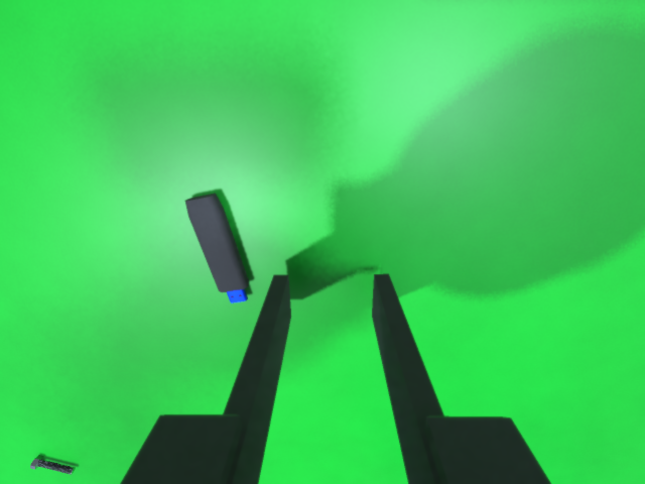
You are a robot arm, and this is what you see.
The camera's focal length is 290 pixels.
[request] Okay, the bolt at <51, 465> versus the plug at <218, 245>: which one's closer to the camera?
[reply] Going with the plug.
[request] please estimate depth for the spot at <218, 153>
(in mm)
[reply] About 107 mm.
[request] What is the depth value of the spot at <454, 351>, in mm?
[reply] Its depth is about 142 mm.
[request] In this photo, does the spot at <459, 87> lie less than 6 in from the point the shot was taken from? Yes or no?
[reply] yes
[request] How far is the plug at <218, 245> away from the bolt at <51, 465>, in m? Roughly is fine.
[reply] It comes to 0.21 m.
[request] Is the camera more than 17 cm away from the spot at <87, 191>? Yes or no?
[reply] no
